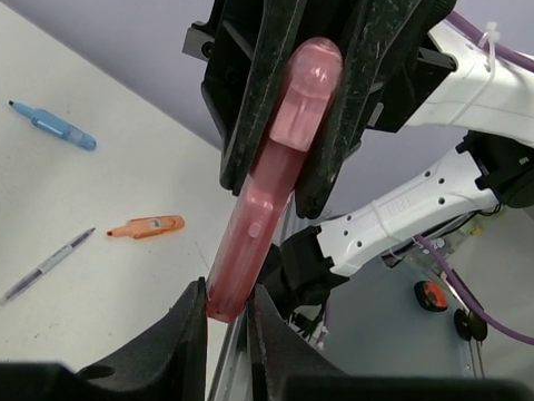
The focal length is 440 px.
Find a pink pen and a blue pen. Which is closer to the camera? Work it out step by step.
Pink pen: pixel (313, 70), depth ≈ 9.1 cm
Blue pen: pixel (43, 120), depth ≈ 57.6 cm
Compare the depths: 9.1 < 57.6
Closer: pink pen
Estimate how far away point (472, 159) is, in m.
0.436
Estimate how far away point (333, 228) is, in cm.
52.5
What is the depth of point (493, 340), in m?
1.233
